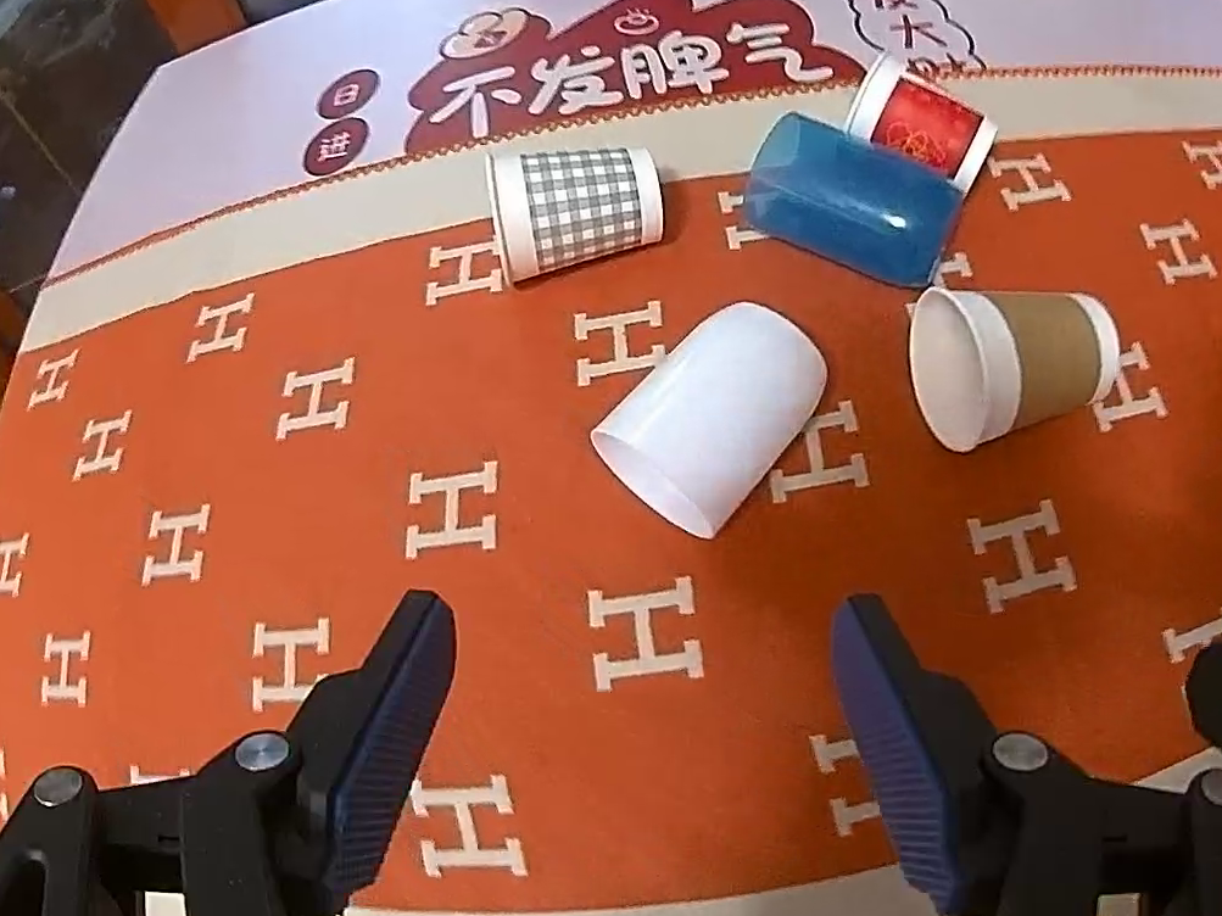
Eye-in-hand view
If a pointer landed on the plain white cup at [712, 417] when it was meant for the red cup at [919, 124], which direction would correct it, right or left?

right

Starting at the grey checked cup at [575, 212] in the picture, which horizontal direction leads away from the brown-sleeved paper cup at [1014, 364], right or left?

left

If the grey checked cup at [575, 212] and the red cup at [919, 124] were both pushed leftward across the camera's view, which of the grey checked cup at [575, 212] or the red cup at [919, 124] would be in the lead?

the grey checked cup

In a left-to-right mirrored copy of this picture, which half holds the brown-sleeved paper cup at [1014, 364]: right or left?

left

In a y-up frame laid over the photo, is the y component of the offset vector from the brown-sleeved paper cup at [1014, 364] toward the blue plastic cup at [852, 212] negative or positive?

positive

